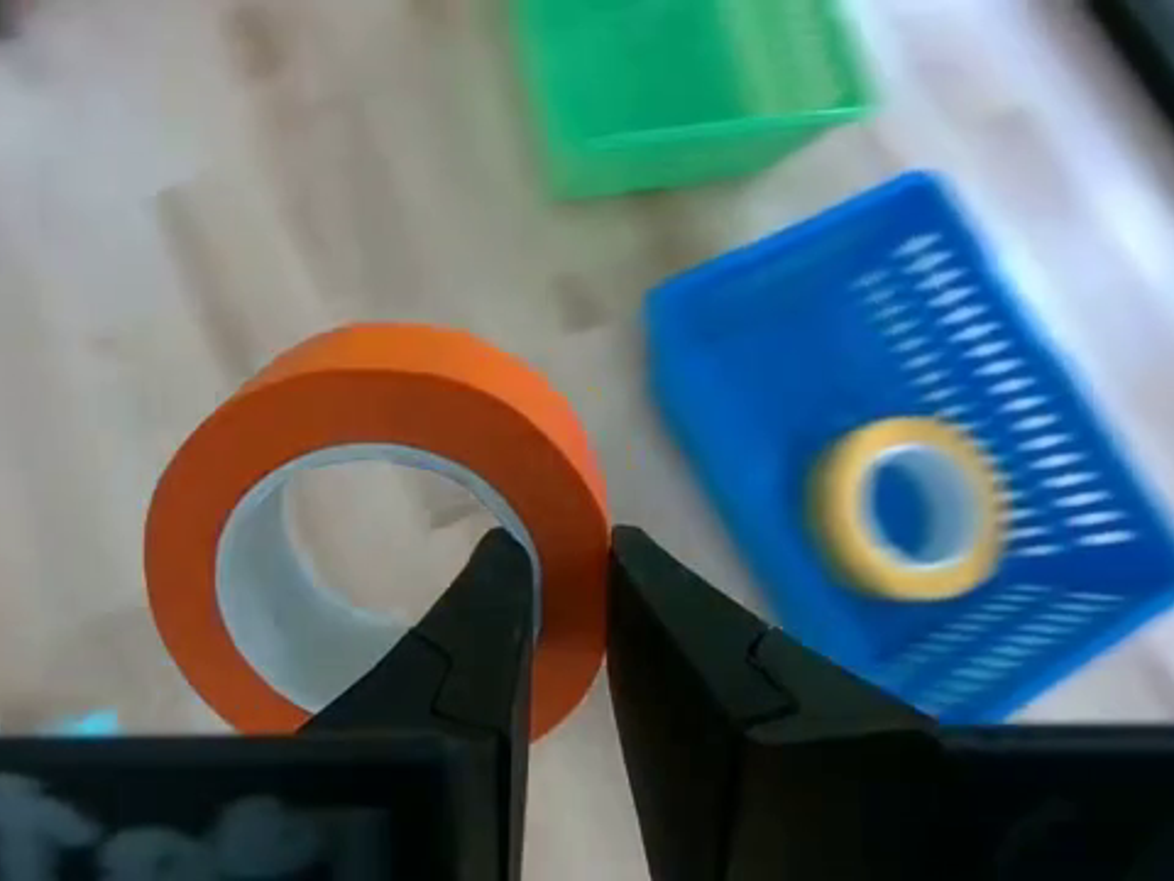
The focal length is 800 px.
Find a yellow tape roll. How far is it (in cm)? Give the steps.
Position in the image: (935, 573)
Edges: (815, 510), (1001, 510)
Apparent span = 1001 − 815 = 186 px
Physical span ≈ 6.0 cm
Distance = focal length × physical span / apparent span = 800 × 6.0 / 186 = 25.8 cm
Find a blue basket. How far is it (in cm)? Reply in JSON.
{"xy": [847, 326], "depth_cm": 30.1}
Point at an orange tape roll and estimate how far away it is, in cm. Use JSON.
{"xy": [402, 392], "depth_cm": 10.6}
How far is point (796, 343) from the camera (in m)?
0.299
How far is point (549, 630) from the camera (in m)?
0.110
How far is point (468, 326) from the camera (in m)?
0.288
